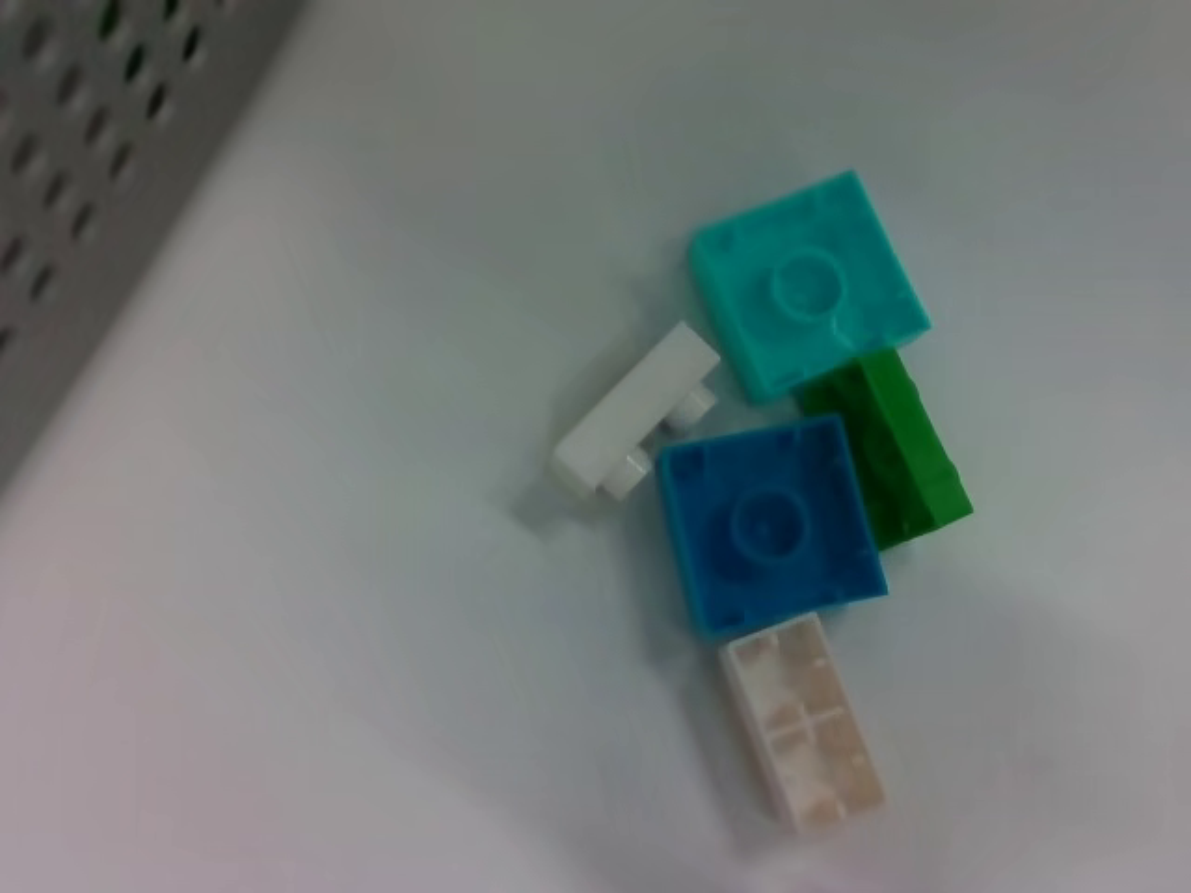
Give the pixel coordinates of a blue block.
x=767, y=527
